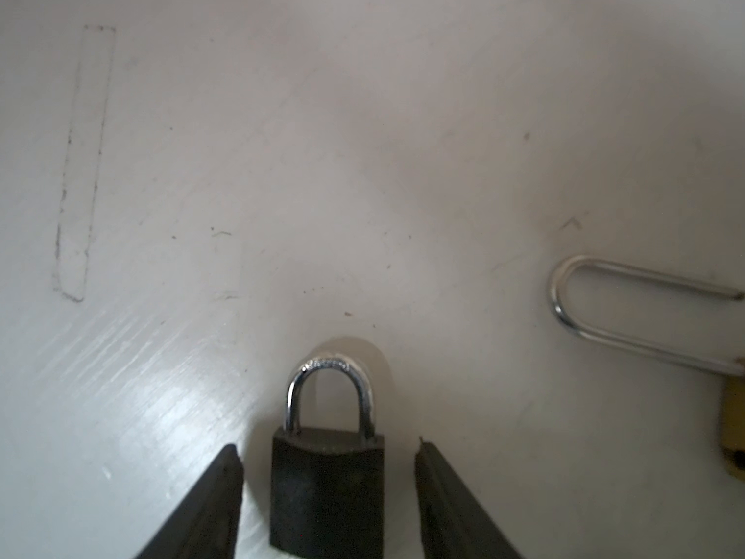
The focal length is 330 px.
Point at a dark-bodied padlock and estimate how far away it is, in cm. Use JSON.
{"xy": [326, 483], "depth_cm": 8.9}
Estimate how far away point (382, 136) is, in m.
0.106
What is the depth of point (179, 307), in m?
0.106
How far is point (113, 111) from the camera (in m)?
0.113
